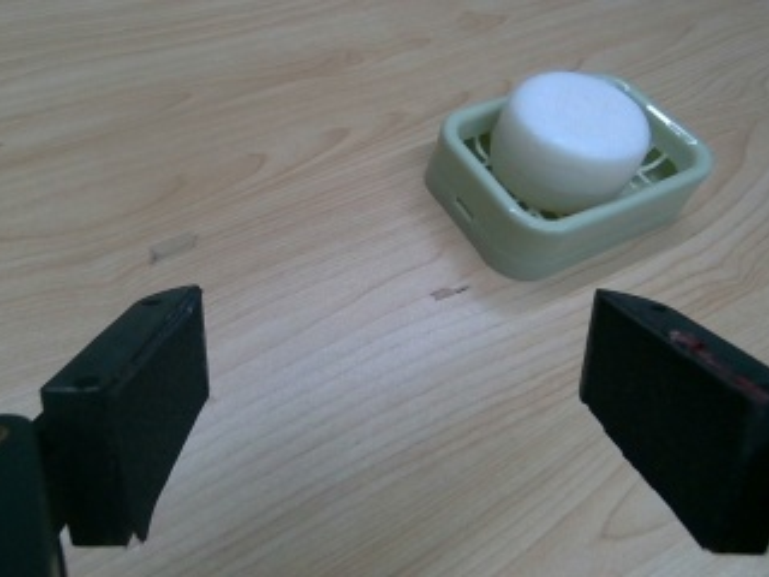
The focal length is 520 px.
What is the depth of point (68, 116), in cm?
27.3
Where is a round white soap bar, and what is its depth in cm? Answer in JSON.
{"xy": [570, 138], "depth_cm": 21.8}
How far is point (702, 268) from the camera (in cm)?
25.4
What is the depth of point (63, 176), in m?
0.25
